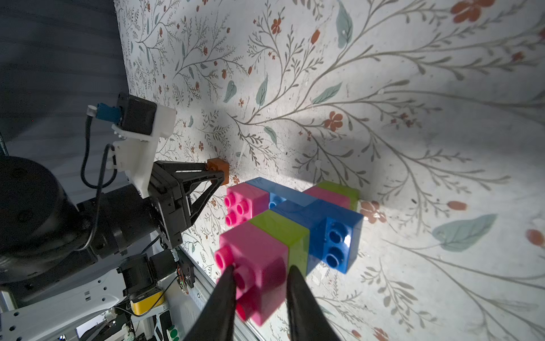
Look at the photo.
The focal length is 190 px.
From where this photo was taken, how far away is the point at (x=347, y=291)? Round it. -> Somewhere near 18 cm.
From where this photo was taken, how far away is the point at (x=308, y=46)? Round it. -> Somewhere near 17 cm.
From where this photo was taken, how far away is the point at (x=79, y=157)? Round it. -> Somewhere near 59 cm.
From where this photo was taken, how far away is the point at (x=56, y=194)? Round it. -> Somewhere near 14 cm.
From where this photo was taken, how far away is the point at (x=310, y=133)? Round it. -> Somewhere near 18 cm.
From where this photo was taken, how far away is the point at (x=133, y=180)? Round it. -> Somewhere near 20 cm.
